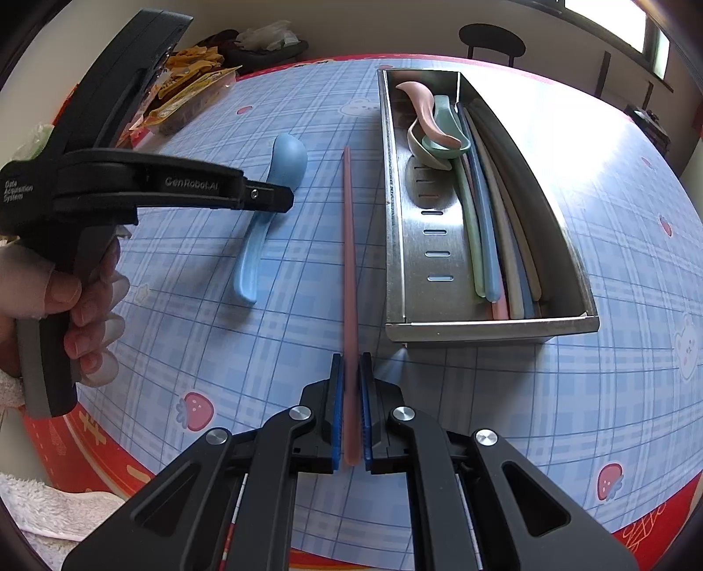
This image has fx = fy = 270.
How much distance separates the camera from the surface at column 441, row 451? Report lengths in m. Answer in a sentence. Relative to the camera, the surface at column 441, row 451 sits at a depth of 0.062 m.
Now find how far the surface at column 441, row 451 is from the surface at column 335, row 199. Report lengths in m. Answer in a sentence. distance from the surface at column 335, row 199 to the surface at column 441, row 451 is roughly 0.167 m
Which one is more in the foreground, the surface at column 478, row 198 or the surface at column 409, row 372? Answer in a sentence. Out of the surface at column 478, row 198 and the surface at column 409, row 372, closest to the camera is the surface at column 409, row 372.
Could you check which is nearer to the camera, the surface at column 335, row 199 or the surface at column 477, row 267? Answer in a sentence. In the comparison between the surface at column 335, row 199 and the surface at column 477, row 267, the closer to the camera is the surface at column 477, row 267.
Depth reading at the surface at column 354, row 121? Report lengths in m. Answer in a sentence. From the lens, the surface at column 354, row 121 is about 0.232 m away.
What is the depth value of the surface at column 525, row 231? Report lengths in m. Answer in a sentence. The surface at column 525, row 231 has a depth from the camera of 0.141 m.
